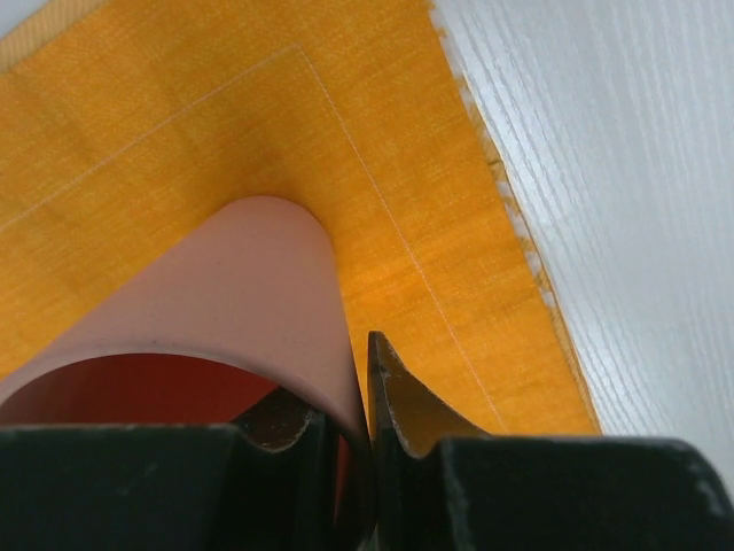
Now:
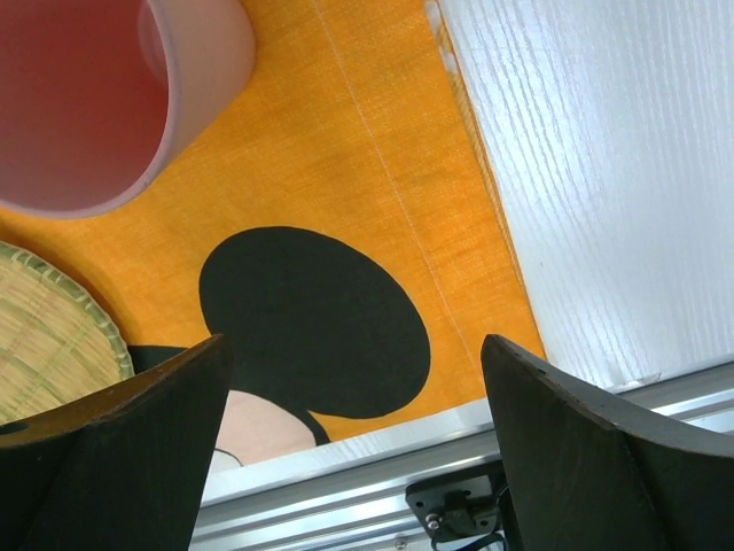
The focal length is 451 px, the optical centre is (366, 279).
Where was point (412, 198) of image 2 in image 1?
[506, 406]
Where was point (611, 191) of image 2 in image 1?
[698, 381]
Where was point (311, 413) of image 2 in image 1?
out of view
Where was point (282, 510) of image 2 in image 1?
out of view
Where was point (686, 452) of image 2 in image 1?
on the gripper
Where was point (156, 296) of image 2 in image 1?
hidden
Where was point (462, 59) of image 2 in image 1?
[558, 291]
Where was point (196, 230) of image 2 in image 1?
hidden
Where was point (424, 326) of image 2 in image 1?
hidden
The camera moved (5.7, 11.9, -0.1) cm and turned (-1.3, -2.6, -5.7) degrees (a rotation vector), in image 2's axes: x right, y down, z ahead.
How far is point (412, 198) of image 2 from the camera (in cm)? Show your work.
Match in image 1: (506, 406)
Lens distortion: small
Corrected for the turn = (506, 406) rotated by (1.3, 2.6, 5.7) degrees = (515, 411)
Shift in y = 411 − 198 = 213 px
Pixels from centre = 411 − 279 = 132 px
Depth = (focal length × move down − pixels from centre × move ahead) / shift = (451 × 11.9 − 132 × (-0.1)) / 213 = (5366.9 − (-13.2)) / 213 = 5380.1 / 213 = 25.3 cm
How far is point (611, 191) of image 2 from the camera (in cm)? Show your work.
Match in image 1: (698, 381)
Lens distortion: small
Corrected for the turn = (698, 381) rotated by (1.3, 2.6, 5.7) degrees = (717, 408)
Shift in y = 408 − 191 = 217 px
Pixels from centre = 408 − 279 = 129 px
Depth = (focal length × move down − pixels from centre × move ahead) / shift = (451 × 11.9 − 129 × (-0.1)) / 217 = (5366.9 − (-12.9)) / 217 = 5379.8 / 217 = 24.8 cm
